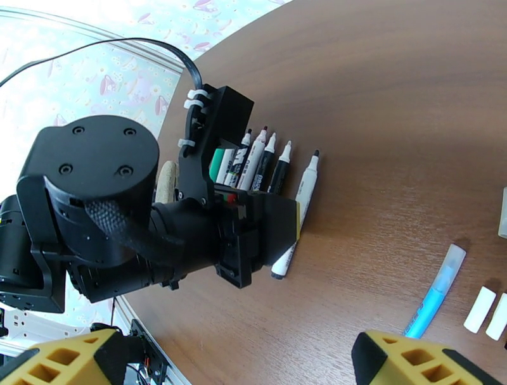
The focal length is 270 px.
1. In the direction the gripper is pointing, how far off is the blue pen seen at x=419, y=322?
around 3.9 cm
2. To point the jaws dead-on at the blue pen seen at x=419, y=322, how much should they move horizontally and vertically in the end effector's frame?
right 12.5 cm, down 5.6 cm
